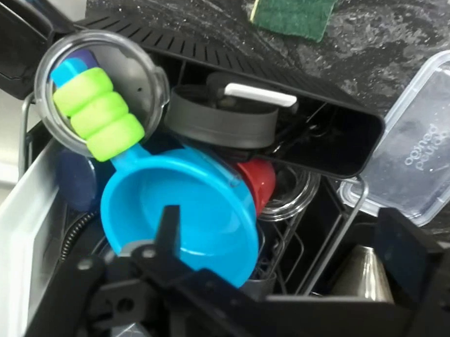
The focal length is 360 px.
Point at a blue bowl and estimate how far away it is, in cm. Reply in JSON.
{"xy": [219, 218], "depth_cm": 27.6}
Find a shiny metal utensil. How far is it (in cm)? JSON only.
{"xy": [362, 279], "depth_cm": 47.9}
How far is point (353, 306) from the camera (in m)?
0.093
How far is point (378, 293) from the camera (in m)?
0.464
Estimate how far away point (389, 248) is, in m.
0.148
